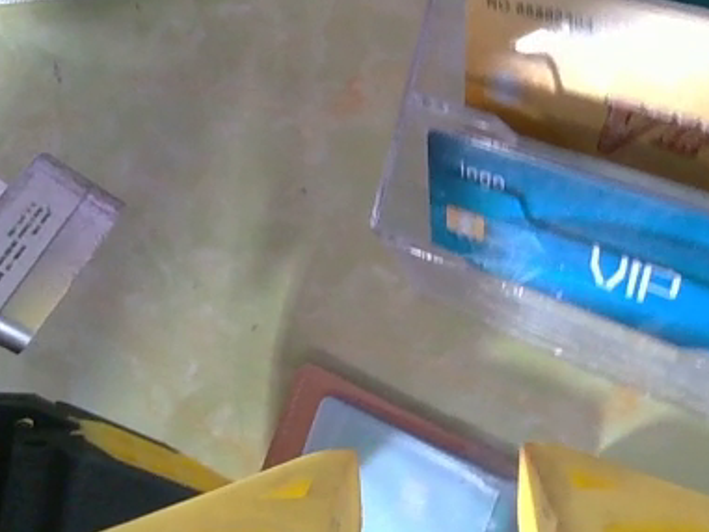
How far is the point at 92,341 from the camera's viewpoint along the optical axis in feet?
0.91

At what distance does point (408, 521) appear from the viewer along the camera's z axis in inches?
8.16

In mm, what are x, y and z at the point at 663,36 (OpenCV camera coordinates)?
(62, -46, 136)

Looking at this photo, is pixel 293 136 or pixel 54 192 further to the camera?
pixel 293 136

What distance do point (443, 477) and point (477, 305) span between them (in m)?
0.05

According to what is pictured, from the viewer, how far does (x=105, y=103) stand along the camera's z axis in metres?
0.28

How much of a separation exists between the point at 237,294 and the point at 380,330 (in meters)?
0.05

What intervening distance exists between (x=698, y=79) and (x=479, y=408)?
0.11 metres

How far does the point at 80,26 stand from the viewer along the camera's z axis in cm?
28.7

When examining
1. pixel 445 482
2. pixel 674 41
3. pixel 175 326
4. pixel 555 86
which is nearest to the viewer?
pixel 674 41

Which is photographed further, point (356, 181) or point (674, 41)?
point (356, 181)

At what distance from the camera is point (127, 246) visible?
0.27m

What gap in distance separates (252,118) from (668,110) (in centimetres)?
14.5

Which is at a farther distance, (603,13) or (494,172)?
(494,172)

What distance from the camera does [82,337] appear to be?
28.1cm

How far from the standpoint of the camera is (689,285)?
15.3 centimetres

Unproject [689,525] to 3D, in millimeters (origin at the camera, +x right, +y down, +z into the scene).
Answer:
(33, 25, 70)

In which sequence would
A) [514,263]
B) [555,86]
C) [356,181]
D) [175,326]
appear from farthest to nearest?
[175,326] > [356,181] > [514,263] > [555,86]

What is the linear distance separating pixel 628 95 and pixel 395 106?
0.291 ft

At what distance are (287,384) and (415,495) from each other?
57mm

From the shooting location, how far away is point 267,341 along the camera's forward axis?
24.3 centimetres

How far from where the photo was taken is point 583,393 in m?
0.20

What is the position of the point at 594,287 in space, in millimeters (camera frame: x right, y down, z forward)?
(58, 5, 170)
